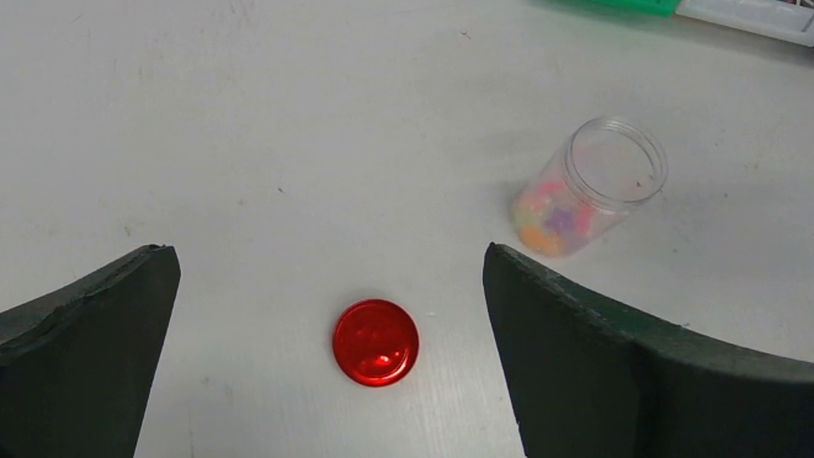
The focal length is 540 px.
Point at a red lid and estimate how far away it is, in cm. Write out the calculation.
Location: (373, 336)
Opposite edges: (375, 299), (375, 385)
Size in the image = 385 - 299 = 86 px
Actual size: about 6.2 cm
Distance = focal length * actual size / size in the image = 540 * 6.2 / 86 = 38.9 cm
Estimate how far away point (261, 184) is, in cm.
45.9
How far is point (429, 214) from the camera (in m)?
0.443
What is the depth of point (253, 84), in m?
0.497
